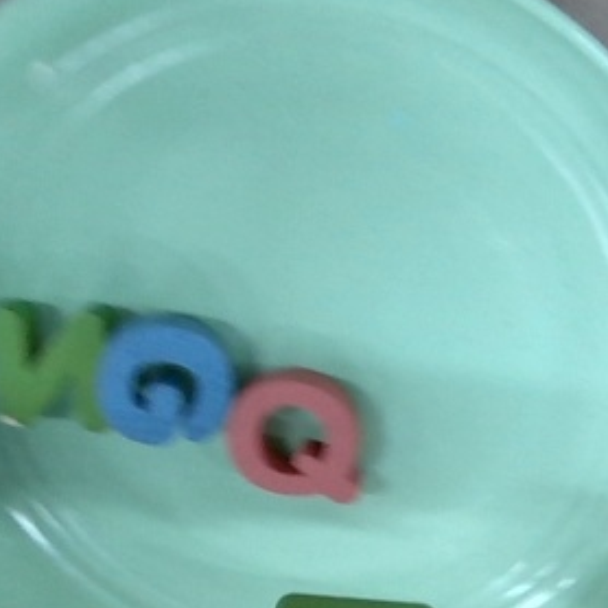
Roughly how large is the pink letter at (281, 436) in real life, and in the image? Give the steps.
True span ≈ 3.2 cm
Edge pixels: (228, 436), (359, 436)
Span in pixels = 359 − 228 = 131 px
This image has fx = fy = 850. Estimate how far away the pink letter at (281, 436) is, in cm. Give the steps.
Depth = focal length × true span / span in pixels = 850 × 3.2 / 131 = 20.8 cm
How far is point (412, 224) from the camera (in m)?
0.195
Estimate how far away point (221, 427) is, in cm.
21.2
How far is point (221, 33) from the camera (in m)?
0.177
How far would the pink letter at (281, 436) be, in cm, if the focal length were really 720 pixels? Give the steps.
Depth = focal length × true span / span in pixels = 720 × 3.2 / 131 = 17.6 cm
